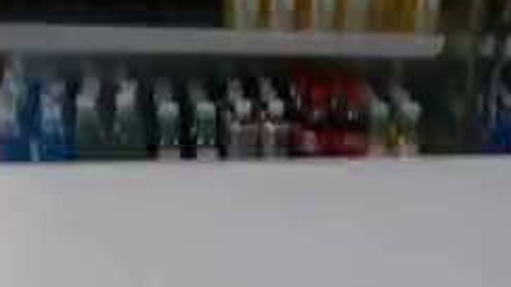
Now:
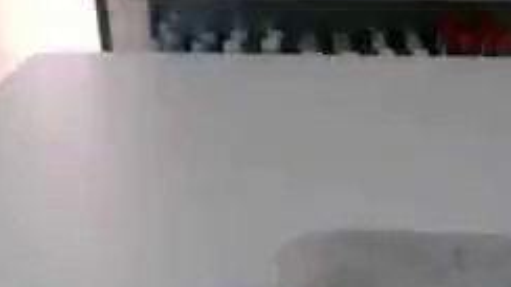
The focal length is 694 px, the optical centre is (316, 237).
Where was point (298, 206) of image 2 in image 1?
out of view
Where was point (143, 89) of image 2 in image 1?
[19, 214]
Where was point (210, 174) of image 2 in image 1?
out of view
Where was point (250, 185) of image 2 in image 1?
out of view
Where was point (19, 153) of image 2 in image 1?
out of view
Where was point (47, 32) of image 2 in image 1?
out of view
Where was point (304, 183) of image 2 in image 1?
out of view
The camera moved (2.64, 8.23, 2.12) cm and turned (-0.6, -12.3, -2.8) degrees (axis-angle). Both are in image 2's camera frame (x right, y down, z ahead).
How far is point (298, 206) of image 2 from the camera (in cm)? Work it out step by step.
Same point in image 1: out of view, so can't triangulate
Estimated depth ≈ 37.0 cm
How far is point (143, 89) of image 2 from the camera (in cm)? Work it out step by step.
Same point in image 1: (19, 214)
Lens distortion: small
Corrected for the turn = (19, 214) rotated by (0.6, 12.3, 2.8) degrees = (184, 198)
Parallax in y = 198 - 89 = 109 px
Pixels from centre = 198 - 237 = -39 px
Depth = (focal length × move down - pixels from centre × move ahead) / parallax = (694 × 8.23 - (-39) × 2.12) / 109 = (5711.62 - (-82.68)) / 109 = 5794.3 / 109 = 53.2 cm
